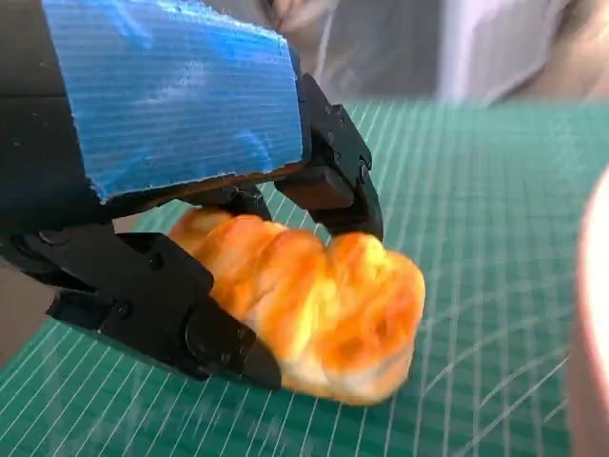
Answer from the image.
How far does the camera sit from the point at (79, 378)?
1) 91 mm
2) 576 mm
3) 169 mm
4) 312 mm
3) 169 mm
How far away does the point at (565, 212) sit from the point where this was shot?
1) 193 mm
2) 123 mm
1) 193 mm
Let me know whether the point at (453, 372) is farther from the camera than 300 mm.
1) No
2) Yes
1) No
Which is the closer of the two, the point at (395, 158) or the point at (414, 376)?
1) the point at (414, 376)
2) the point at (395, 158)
1) the point at (414, 376)
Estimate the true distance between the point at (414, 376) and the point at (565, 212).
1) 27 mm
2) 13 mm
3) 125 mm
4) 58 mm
3) 125 mm
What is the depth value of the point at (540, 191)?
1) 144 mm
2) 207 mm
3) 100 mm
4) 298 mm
2) 207 mm
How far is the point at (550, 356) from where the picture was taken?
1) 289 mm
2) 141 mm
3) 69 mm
2) 141 mm
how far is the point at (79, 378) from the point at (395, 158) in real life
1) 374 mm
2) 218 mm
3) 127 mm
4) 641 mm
2) 218 mm
